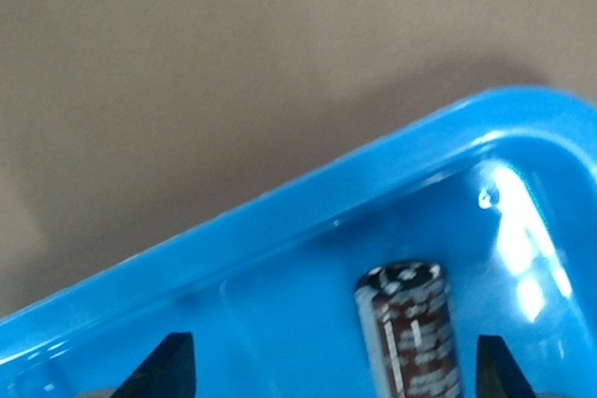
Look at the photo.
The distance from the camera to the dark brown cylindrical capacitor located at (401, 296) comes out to 6 inches.
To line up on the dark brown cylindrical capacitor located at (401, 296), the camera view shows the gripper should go up.
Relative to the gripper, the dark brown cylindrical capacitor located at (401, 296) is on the right.
